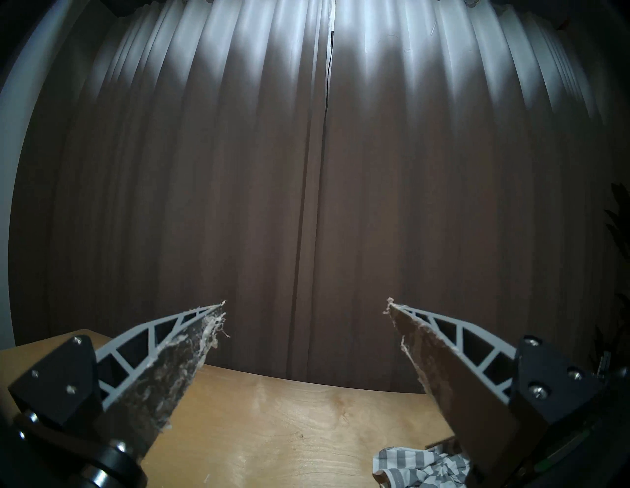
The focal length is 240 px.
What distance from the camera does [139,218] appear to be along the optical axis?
1.168m

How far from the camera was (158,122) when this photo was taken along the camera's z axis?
1.195 m

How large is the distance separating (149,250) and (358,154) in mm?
1152

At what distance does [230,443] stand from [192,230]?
983mm

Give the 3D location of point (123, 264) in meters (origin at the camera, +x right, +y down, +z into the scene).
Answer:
(-1.015, 0.116, 1.178)

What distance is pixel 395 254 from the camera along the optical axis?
1.081 meters

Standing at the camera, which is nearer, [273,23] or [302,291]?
[302,291]

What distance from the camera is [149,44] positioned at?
1.242 m

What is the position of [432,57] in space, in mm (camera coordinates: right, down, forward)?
(639, -975, 1090)

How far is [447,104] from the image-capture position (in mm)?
1090

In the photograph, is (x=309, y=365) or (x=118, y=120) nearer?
(x=309, y=365)

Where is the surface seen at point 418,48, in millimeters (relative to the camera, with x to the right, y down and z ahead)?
(573, -1039, 1104)

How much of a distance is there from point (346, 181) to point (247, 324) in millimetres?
816

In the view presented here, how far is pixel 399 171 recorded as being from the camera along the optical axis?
1098 millimetres

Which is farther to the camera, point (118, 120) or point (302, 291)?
point (118, 120)

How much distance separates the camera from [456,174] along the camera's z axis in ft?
3.529

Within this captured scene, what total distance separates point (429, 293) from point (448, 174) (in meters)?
0.567

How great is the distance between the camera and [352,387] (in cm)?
106.3

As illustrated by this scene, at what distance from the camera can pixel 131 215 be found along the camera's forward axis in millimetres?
1183

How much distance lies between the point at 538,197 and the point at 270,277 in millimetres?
1363

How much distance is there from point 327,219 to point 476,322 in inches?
33.63
